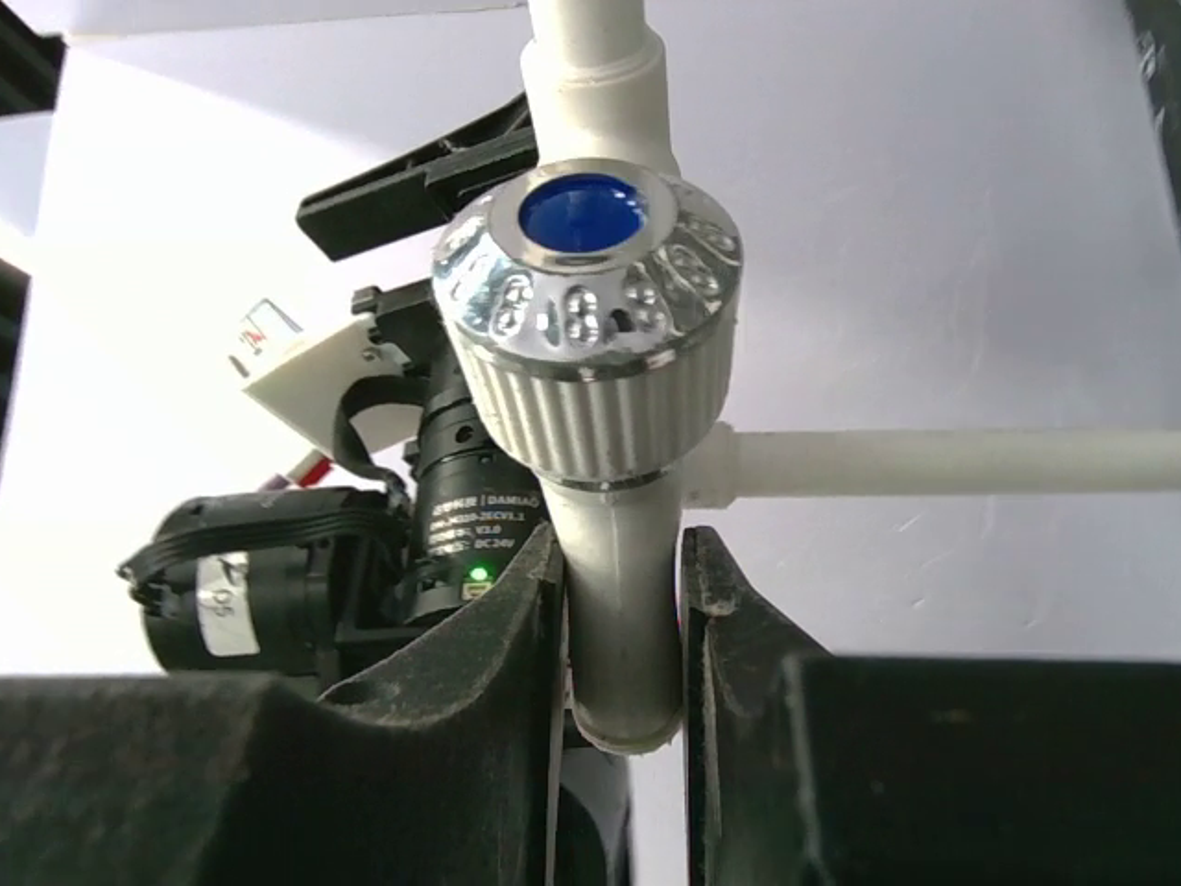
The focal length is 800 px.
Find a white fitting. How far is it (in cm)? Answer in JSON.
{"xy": [593, 58], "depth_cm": 16.5}
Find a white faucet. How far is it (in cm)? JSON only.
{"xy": [602, 351], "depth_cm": 9.3}
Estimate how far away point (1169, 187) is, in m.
0.590
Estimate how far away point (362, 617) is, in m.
0.212
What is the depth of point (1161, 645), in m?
0.569
